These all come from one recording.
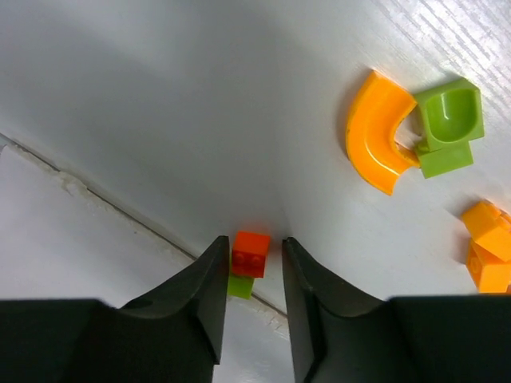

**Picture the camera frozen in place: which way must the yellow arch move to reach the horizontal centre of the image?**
Left

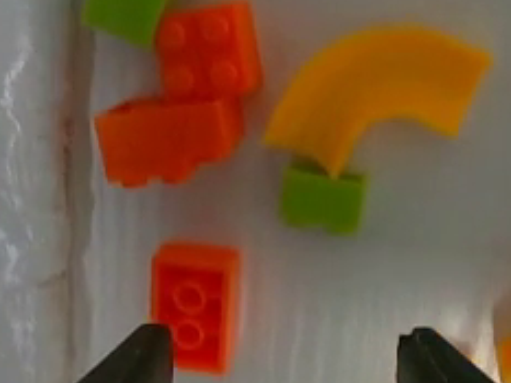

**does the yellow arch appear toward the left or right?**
Right

